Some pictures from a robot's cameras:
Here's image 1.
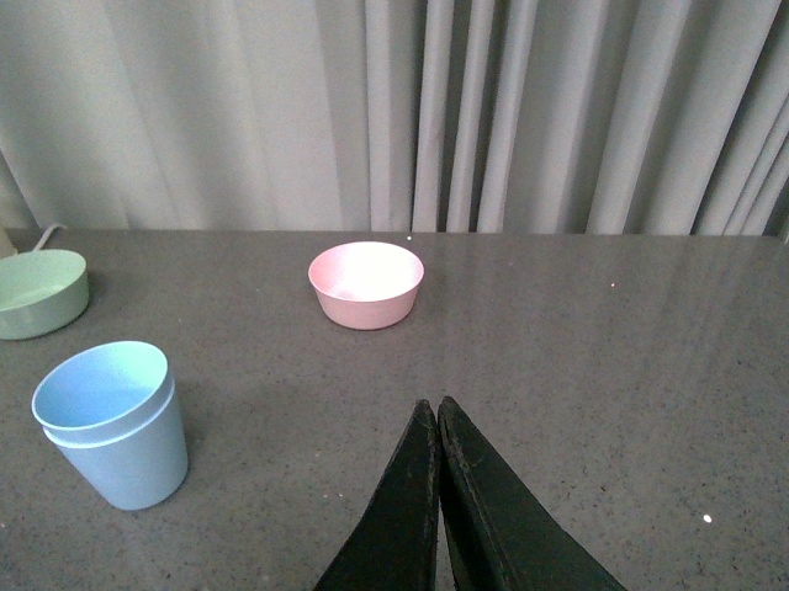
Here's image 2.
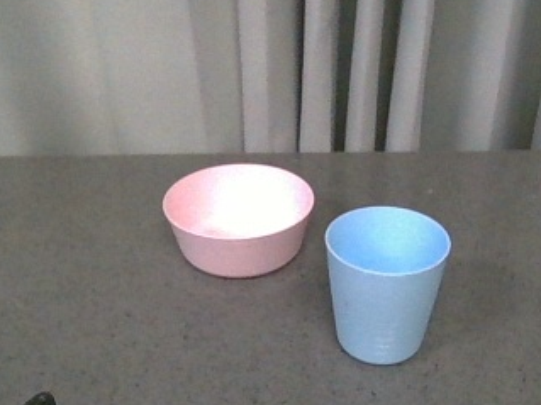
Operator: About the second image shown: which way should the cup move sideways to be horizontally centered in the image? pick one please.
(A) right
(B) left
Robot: (B)
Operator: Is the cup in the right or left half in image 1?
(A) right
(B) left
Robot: (B)
